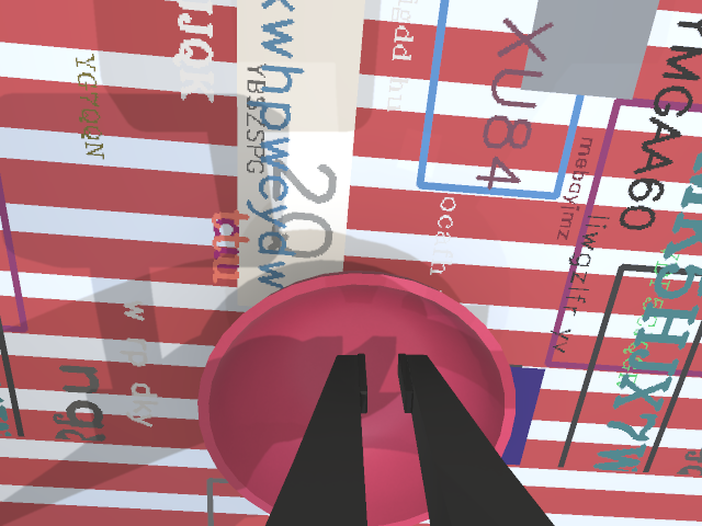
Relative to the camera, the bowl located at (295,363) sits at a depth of 6.1 in.
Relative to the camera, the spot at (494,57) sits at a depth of 5.0 in.
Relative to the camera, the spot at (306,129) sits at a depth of 5.2 in.
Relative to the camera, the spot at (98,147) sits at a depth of 5.3 in.
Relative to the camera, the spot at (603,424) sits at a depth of 6.7 in.
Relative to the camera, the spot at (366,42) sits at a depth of 4.9 in.
